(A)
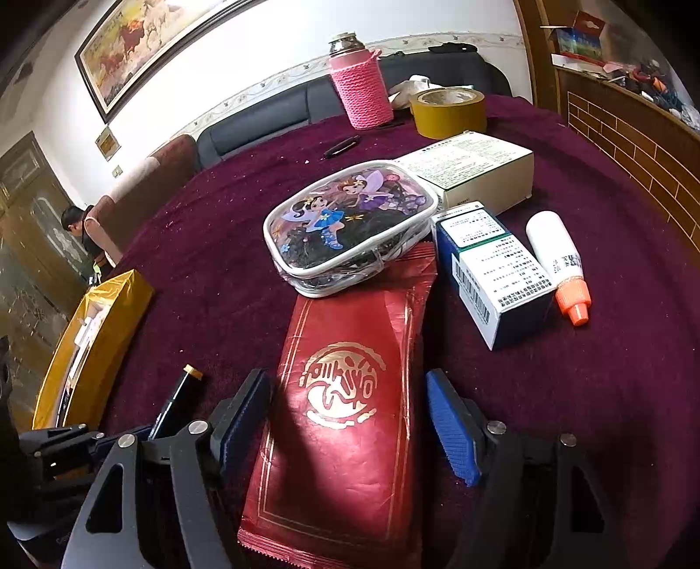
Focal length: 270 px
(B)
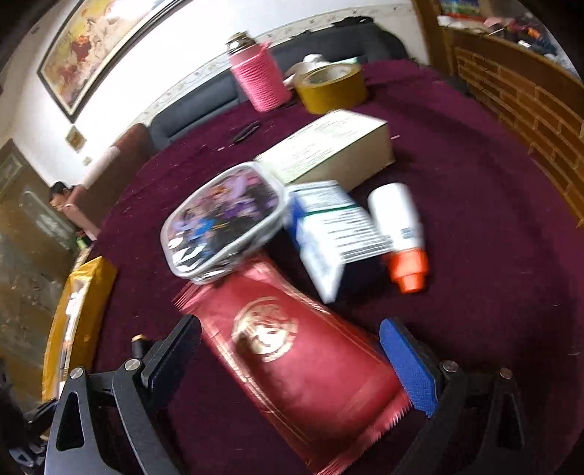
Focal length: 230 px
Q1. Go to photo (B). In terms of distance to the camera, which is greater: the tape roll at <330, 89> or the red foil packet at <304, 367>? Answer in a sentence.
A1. The farther one is the tape roll.

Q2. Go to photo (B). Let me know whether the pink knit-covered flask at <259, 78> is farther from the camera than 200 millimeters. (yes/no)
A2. yes

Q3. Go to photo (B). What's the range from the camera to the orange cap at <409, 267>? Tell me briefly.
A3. Close to 113 millimeters.

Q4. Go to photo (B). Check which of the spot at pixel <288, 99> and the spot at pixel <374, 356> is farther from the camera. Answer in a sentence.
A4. The spot at pixel <288, 99> is more distant.

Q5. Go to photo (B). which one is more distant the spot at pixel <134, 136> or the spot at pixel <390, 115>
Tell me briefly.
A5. The spot at pixel <134, 136>, I'd say.

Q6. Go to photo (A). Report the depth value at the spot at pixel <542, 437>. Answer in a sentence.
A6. The camera is 82 millimeters from the spot at pixel <542, 437>.

